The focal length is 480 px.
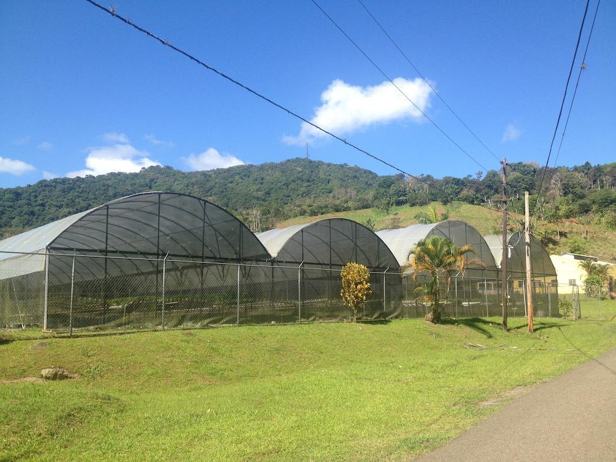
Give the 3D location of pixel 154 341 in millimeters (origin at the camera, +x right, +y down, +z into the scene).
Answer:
(-3795, 2741, 11914)

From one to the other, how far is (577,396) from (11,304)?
44.2 ft

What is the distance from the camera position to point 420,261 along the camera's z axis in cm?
2398

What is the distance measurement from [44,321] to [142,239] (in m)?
5.92

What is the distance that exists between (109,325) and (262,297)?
6060 mm

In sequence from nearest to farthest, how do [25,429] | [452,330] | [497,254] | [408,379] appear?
[25,429]
[408,379]
[452,330]
[497,254]

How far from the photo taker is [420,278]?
2700 cm

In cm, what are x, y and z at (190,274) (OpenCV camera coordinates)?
(-436, 162, 1789)

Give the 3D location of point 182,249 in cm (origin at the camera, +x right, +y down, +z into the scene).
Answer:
(-478, 72, 1838)

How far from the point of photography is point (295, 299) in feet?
63.6

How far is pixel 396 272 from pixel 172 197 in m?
13.0

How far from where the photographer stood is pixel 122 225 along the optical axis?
1742 cm

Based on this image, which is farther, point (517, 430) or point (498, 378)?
point (498, 378)

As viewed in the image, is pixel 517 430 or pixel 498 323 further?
pixel 498 323

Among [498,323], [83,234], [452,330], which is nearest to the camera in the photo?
[83,234]

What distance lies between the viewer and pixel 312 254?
22578mm

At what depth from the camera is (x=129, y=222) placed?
1748 centimetres

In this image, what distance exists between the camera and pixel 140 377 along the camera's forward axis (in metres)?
9.87

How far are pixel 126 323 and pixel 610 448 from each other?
11.8 m

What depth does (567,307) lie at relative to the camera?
37250 millimetres

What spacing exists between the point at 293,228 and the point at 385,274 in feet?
16.8

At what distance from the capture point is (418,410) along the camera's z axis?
8.19m

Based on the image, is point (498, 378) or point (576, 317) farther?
point (576, 317)
